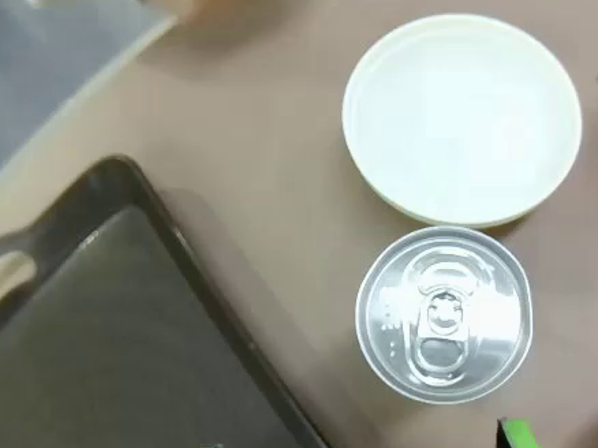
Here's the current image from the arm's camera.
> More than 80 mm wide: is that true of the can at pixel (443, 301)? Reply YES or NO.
NO
